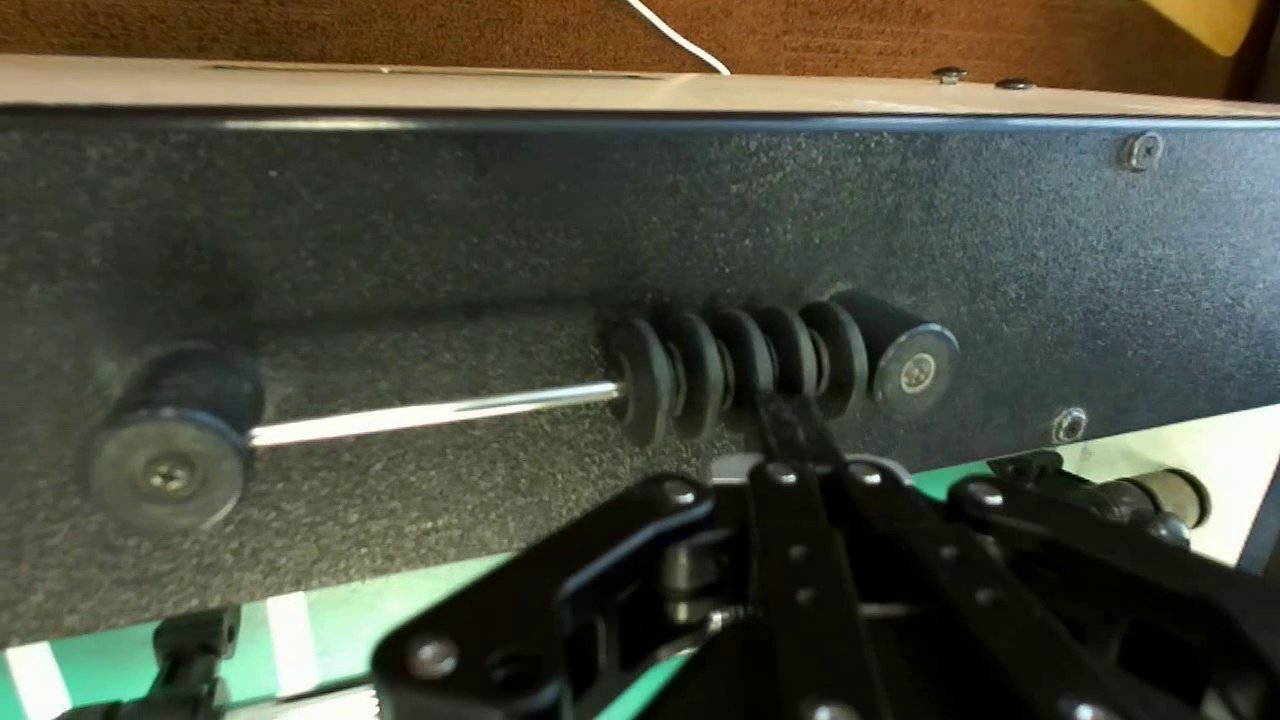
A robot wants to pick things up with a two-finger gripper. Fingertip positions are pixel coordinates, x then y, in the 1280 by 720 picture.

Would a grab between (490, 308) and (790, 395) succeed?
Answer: No

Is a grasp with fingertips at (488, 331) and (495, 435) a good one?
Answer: Yes

